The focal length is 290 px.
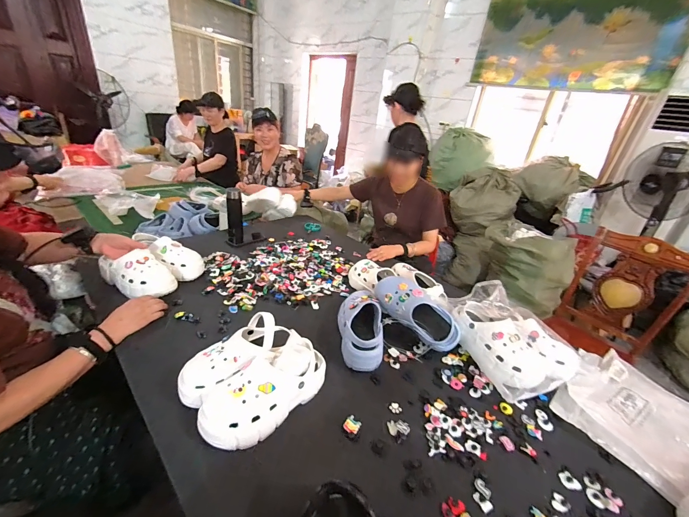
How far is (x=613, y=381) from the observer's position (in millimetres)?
750

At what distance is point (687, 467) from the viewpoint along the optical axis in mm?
583

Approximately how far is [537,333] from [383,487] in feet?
1.76

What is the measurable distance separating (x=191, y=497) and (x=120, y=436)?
377 mm

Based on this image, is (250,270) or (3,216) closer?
(250,270)

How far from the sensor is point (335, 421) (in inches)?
22.79

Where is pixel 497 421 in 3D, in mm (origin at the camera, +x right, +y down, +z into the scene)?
(331, 353, 630)

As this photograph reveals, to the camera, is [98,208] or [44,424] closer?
[44,424]

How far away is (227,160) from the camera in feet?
7.87

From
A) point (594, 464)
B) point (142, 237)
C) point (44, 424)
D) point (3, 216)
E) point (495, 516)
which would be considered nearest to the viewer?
point (495, 516)

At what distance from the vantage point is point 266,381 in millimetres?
546

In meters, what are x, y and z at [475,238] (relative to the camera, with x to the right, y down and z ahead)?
(1.228, -0.190, 2.725)

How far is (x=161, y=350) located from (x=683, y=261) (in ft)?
6.78

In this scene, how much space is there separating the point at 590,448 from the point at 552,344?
21.8 cm

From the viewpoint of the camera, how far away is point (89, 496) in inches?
25.91

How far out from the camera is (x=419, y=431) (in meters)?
0.59

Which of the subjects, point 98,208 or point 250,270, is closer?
point 250,270

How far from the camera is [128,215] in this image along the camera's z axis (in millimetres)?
1506

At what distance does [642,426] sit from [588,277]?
1.64m

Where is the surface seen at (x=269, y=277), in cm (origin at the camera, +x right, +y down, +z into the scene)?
(-25.5, 6.6, 98.9)

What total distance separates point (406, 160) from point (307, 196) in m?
0.57

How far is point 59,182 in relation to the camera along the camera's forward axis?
5.341 feet

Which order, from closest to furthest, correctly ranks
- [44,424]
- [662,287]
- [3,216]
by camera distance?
1. [44,424]
2. [3,216]
3. [662,287]
